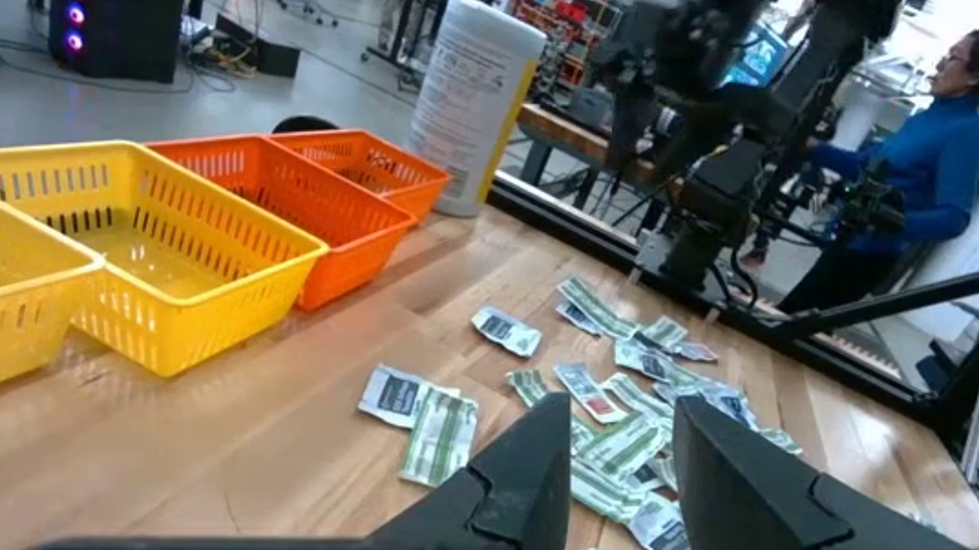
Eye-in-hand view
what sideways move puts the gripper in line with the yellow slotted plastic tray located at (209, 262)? The off-center distance of the yellow slotted plastic tray located at (209, 262) from the gripper centerline is 9.7 in to the left.
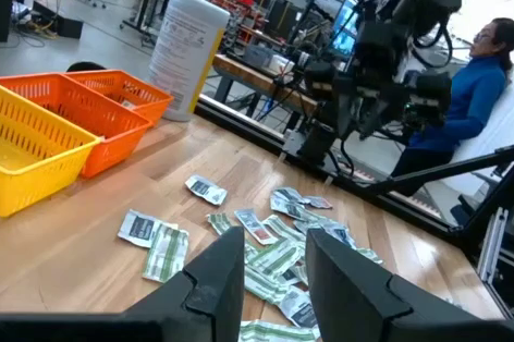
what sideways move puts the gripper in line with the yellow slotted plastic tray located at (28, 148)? The off-center distance of the yellow slotted plastic tray located at (28, 148) from the gripper centerline is 9.7 in to the left.
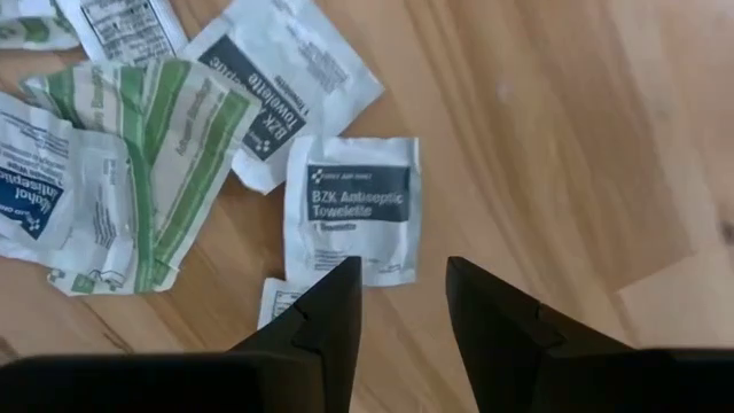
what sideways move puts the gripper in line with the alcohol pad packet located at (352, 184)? The off-center distance of the alcohol pad packet located at (352, 184) from the gripper centerline is 0.7 in to the left.
